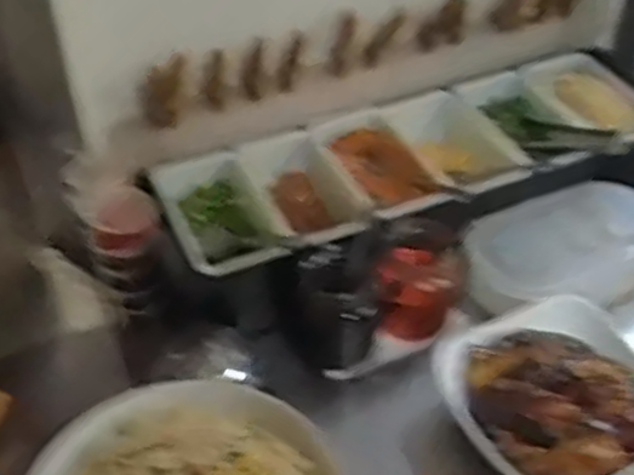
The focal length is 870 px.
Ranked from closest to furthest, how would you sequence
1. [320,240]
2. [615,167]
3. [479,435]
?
[479,435], [320,240], [615,167]

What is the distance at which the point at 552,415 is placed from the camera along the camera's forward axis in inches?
24.17

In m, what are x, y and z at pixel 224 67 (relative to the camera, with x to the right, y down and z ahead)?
(-0.074, -0.137, 0.702)

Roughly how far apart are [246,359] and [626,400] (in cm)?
28.1

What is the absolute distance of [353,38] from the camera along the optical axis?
77.3cm

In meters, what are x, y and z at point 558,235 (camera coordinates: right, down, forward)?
(0.200, -0.002, 0.727)

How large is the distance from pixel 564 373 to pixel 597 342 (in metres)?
0.06

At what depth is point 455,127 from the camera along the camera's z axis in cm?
80.1

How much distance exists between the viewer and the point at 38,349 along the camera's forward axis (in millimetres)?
700

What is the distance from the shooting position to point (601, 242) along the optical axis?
2.408 feet

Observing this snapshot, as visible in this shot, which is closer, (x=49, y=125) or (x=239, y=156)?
(x=49, y=125)

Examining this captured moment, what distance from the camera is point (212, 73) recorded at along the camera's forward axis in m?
0.68

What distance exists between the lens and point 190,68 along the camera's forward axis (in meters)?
0.68

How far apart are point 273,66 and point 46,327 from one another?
0.29m

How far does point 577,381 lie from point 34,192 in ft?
1.62

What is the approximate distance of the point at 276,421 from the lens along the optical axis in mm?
601

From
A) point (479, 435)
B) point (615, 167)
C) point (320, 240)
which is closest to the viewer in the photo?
point (479, 435)

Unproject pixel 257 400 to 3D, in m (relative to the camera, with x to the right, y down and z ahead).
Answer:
(-0.041, 0.114, 0.606)

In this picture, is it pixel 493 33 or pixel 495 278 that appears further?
pixel 493 33

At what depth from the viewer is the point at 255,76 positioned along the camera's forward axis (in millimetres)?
724

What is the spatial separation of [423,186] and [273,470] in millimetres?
282

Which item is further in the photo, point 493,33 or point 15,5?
point 493,33

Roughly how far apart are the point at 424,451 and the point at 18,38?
1.383 ft
